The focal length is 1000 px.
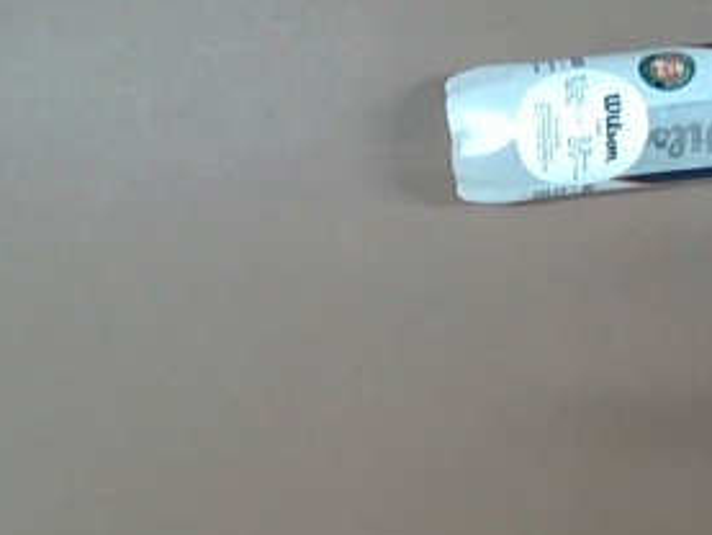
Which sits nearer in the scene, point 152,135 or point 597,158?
point 597,158

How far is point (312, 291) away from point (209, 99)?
5.08 inches

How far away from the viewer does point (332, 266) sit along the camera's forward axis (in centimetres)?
61.8

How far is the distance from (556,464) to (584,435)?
0.084ft

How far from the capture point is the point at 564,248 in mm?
600

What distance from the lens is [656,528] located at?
2.005 ft

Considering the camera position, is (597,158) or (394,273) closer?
(597,158)

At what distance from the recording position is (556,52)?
58.9 centimetres

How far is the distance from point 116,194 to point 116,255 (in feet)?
0.123

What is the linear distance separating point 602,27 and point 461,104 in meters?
0.113

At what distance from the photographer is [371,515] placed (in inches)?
24.92

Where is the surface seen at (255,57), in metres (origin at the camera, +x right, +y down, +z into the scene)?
(-0.057, -0.122, 0.610)

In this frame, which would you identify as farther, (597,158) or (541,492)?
(541,492)

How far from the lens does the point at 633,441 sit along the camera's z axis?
60.7 cm

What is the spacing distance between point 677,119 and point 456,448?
0.244 m

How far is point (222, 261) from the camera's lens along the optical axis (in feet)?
2.054

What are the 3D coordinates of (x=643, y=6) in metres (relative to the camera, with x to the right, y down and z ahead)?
(0.169, -0.152, 0.579)

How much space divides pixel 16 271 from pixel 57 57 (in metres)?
0.132

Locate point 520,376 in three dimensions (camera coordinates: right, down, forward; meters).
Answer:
(0.103, 0.068, 0.612)

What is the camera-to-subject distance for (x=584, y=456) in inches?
24.10

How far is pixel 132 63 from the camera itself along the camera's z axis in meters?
0.619
